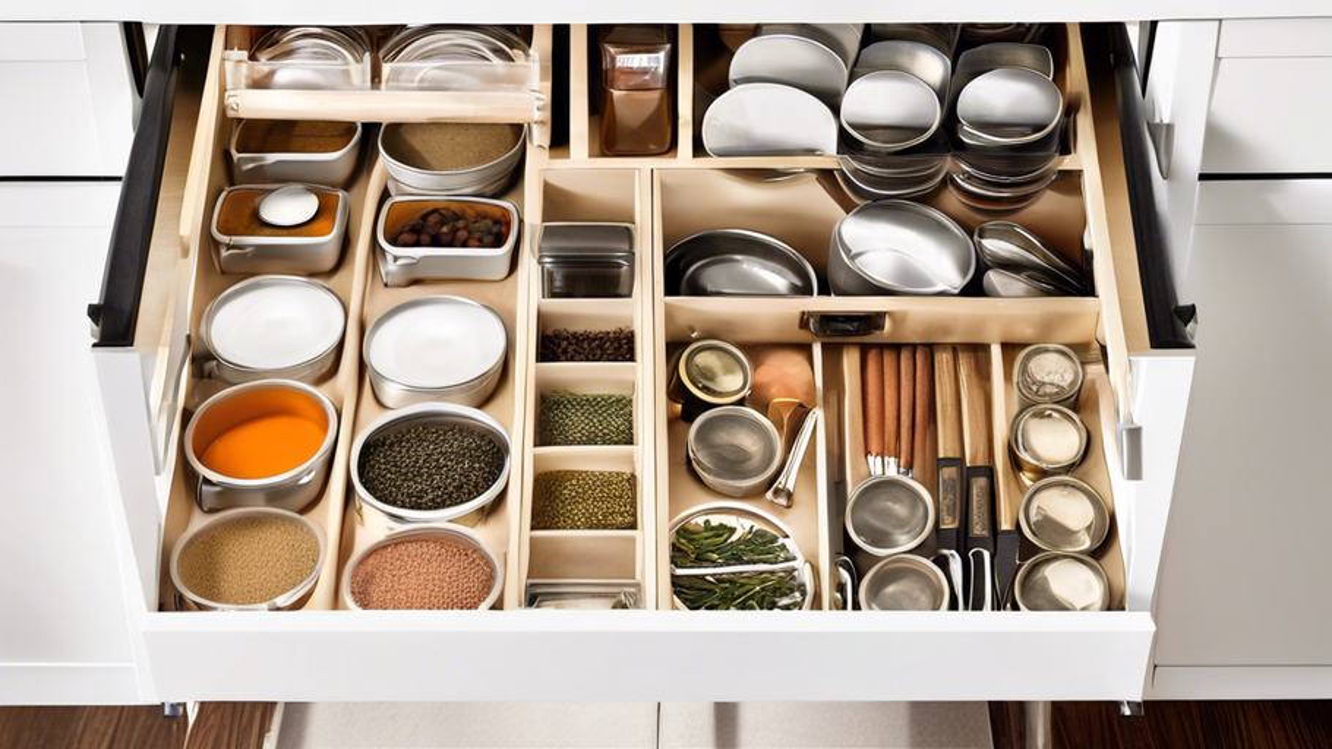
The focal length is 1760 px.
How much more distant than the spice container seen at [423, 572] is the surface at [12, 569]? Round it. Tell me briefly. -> Estimated 1 ft.
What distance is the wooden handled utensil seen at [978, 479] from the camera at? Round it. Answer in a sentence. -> It's roughly 4 ft from the lens.
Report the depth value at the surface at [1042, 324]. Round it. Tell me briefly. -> Roughly 4 ft.
